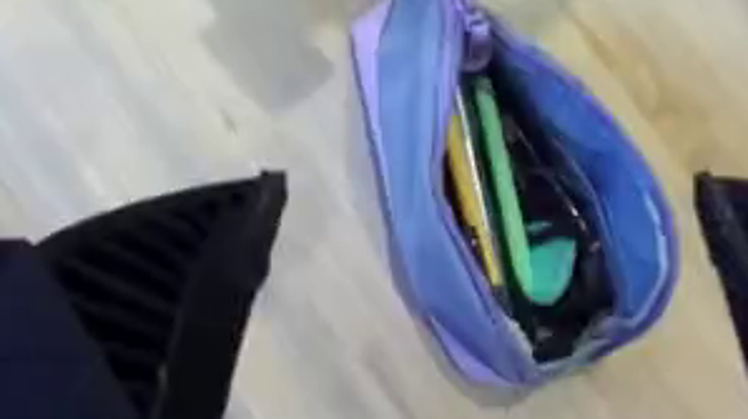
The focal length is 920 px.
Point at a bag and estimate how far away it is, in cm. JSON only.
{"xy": [435, 48], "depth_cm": 42.2}
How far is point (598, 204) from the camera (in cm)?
45.8
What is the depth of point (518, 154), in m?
0.478
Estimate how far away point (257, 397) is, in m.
0.426
